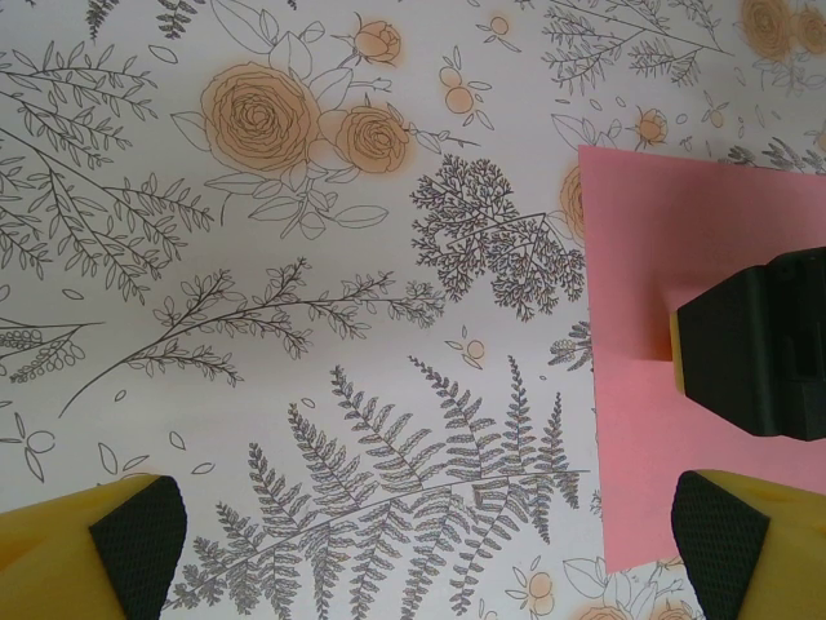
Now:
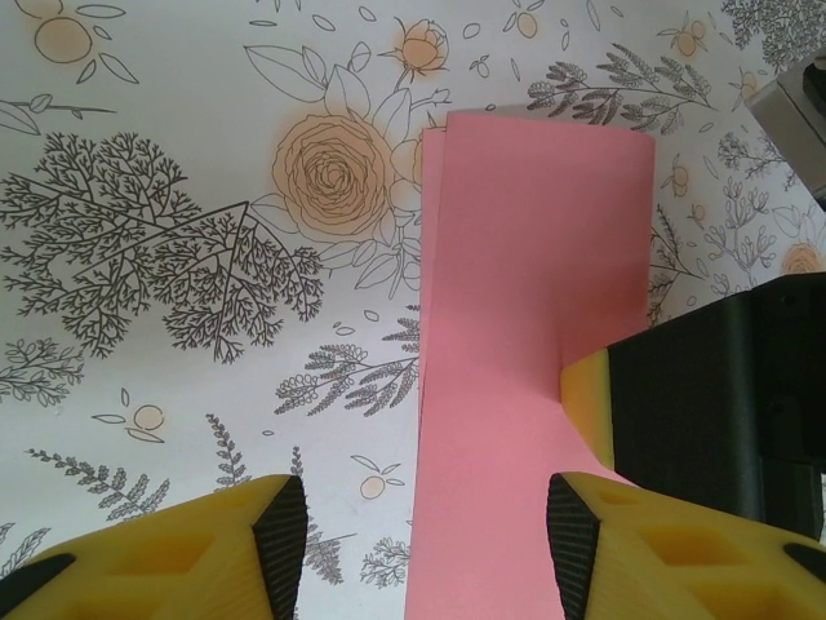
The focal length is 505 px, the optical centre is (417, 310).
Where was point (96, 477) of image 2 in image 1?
[441, 384]
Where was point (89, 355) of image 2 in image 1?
[448, 299]
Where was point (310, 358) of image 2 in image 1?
[572, 329]
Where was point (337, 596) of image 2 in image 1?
[575, 518]
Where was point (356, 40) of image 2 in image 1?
[613, 117]
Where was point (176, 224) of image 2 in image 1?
[504, 221]
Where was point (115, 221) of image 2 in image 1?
[472, 213]
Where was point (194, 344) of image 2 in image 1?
[506, 303]
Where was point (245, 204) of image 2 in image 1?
[543, 215]
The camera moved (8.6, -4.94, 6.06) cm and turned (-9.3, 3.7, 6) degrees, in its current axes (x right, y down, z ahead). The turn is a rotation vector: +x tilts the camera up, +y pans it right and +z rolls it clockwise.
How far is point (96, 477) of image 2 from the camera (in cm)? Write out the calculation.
Match in image 1: (441, 384)
Lens distortion: small
With the camera's turn undone = (441, 384) rotated by (9.3, -3.7, -6) degrees = (412, 300)
Parallax in x = 412 - 96 = 316 px
Pixels from centre = 412 - 417 = -5 px
Depth = (focal length × move right - pixels from centre × move ahead) / parallax = (505 × 8.6 - (-5) × 6.06) / 316 = (4343 - (-30.3)) / 316 = 4373.3 / 316 = 13.8 cm
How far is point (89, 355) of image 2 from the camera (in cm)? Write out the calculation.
Match in image 1: (448, 299)
Lens distortion: small
With the camera's turn undone = (448, 299) rotated by (9.3, -3.7, -6) degrees = (410, 215)
Parallax in x = 410 - 89 = 321 px
Pixels from centre = 410 - 417 = -7 px
Depth = (focal length × move right - pixels from centre × move ahead) / parallax = (505 × 8.6 - (-7) × 6.06) / 321 = (4343 - (-42.42)) / 321 = 4385.42 / 321 = 13.7 cm
